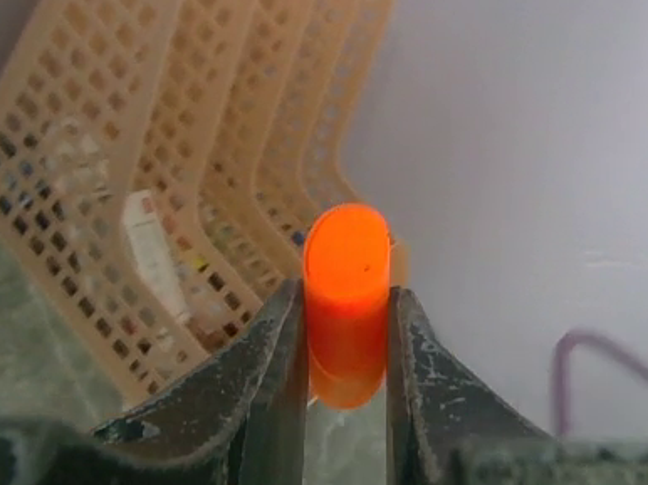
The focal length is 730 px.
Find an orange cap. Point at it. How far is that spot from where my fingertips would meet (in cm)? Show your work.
Where the fingertips would meet: pixel (352, 301), depth ≈ 14.9 cm
Orange cap: pixel (346, 244), depth ≈ 12.8 cm
Forward = object depth - fingertip depth = 12.8 - 14.9 = -2.1 cm
Right of the fingertips ≈ 0.0 cm
Down from the fingertips ≈ -1.3 cm
Straight-line distance = sqrt(forward^2 + right^2 + down^2) = sqrt((-2.1)^2 + 0.0^2 + (-1.3)^2) = 2.5 cm
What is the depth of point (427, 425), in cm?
7.8
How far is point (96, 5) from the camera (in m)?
0.47
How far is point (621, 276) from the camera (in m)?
0.78
